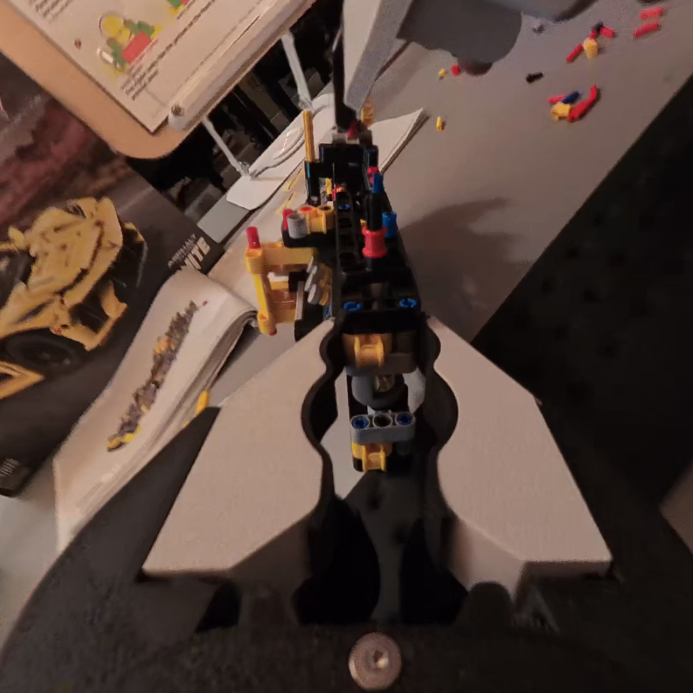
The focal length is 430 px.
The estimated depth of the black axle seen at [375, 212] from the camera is 14.4 centimetres.
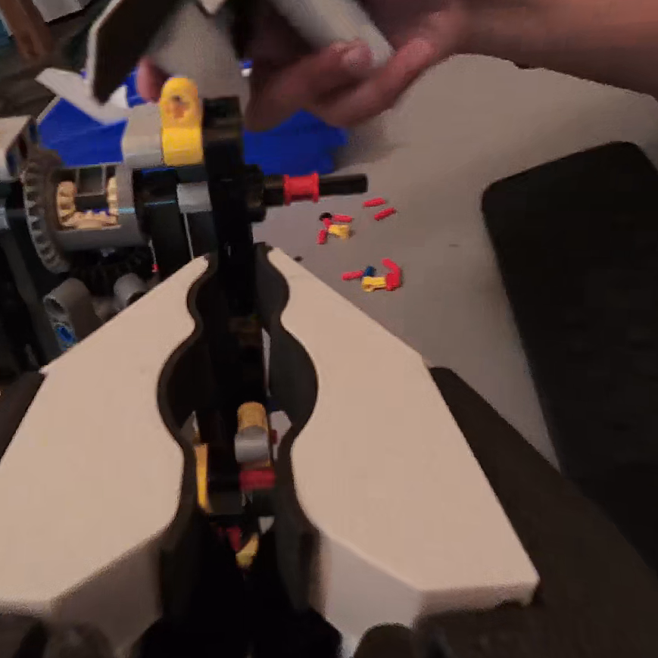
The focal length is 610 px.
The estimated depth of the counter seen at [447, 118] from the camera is 56.2 centimetres.
